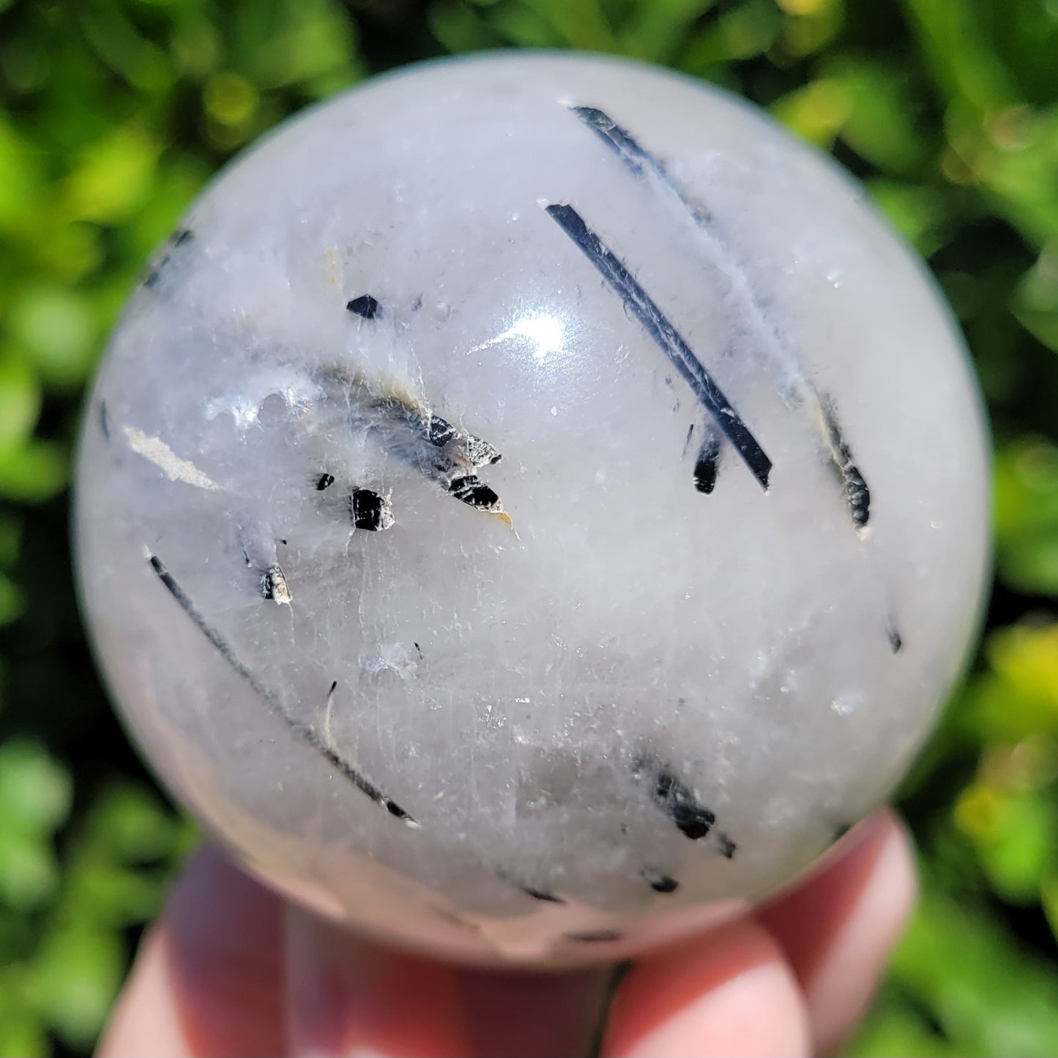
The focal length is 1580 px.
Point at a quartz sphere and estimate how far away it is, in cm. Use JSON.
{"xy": [534, 504], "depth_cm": 10.5}
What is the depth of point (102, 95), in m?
0.144
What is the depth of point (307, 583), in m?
0.108
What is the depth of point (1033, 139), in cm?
14.1
